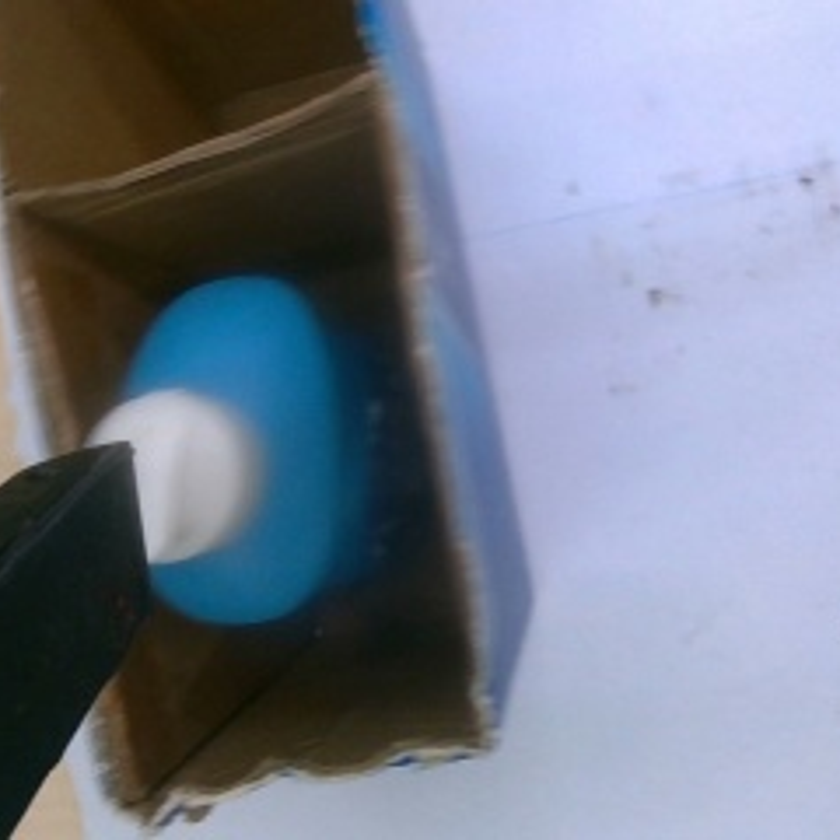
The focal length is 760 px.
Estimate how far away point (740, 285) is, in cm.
31.3
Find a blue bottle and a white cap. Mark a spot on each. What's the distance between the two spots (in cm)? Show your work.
Blue bottle: at (285, 456), depth: about 16.8 cm
White cap: at (190, 470), depth: about 14.5 cm
Offset in the image plane: about 1.4 cm
Depth offset = 16.8 - 14.5 = 2.3 cm
Straight-line distance = sqrt(offset in the image plane^2 + depth offset^2) = sqrt(1.4^2 + 2.3^2) = 2.7 cm
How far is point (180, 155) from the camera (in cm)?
18.3
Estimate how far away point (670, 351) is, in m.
0.32
